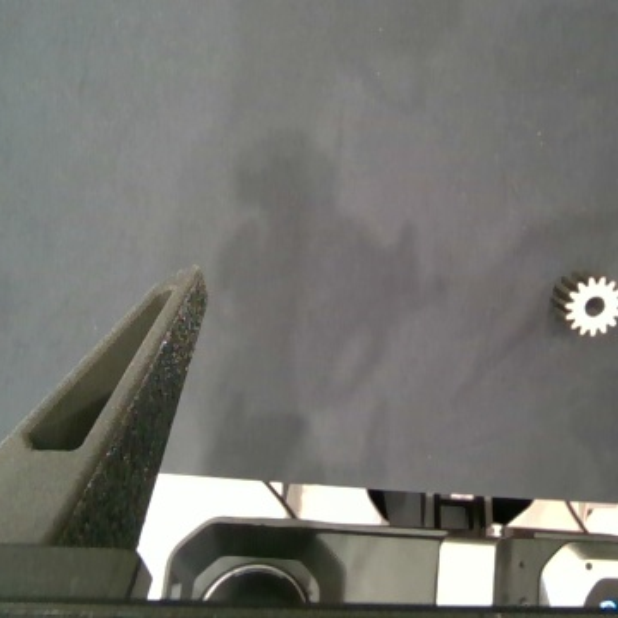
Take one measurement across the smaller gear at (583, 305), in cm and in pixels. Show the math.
Actual span ≈ 3.9 cm
Endpoints: (566, 318), (613, 284)
Span in pixels = √((613 - 566)² + (318 - 284)²) = 58 px
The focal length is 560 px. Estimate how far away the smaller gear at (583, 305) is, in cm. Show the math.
Depth = focal length × actual span / span in pixels = 560 × 3.9 / 58 = 37.7 cm
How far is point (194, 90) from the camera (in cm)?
34.0
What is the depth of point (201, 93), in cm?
34.1
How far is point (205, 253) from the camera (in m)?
0.37
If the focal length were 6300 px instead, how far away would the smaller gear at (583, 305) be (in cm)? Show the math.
Depth = focal length × actual span / span in pixels = 6300 × 3.9 / 58 = 423.6 cm
